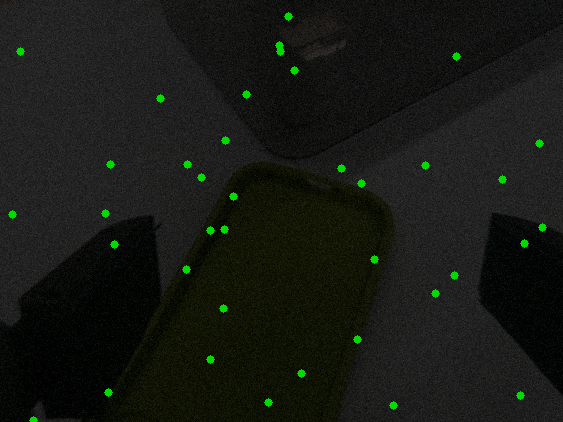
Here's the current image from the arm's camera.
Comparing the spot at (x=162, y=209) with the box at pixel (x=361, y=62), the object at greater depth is the spot at (x=162, y=209).
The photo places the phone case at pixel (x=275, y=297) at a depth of 158mm.
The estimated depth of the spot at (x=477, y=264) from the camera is 162mm.
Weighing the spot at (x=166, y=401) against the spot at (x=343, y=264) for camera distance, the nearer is the spot at (x=166, y=401).
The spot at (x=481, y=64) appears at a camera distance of 218mm.
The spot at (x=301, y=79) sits 151mm from the camera.
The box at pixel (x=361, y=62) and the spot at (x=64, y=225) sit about 157mm from each other.
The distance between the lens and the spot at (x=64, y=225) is 183mm.
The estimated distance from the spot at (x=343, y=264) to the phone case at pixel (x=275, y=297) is 32mm.
